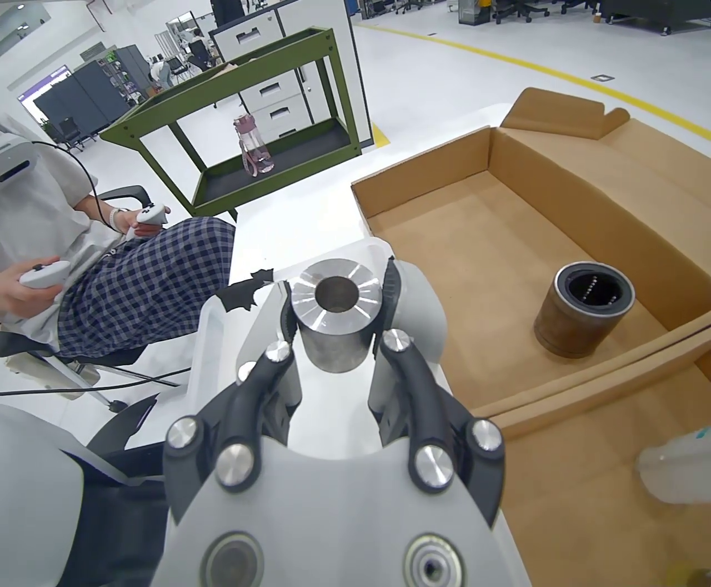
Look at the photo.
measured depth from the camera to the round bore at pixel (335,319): 10.5 cm
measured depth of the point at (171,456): 6.3 cm
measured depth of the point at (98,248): 58.6 cm
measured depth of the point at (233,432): 6.4 cm
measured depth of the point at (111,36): 400.2 cm
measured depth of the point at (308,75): 162.5 cm
